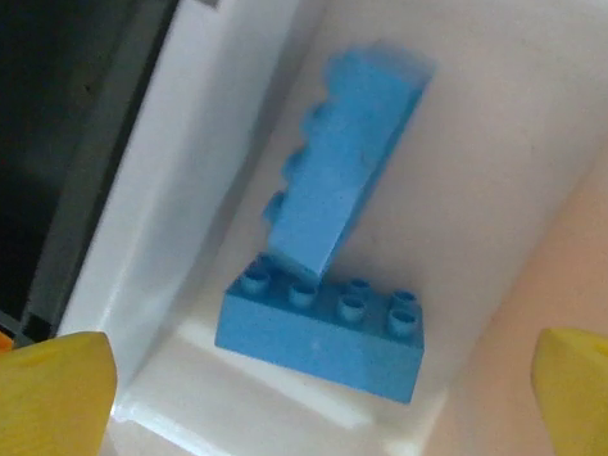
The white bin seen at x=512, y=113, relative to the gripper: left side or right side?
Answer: right
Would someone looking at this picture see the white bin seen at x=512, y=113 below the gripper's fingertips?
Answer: no
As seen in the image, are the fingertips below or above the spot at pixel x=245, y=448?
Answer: above
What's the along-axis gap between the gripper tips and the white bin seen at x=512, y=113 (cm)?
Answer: 8.4
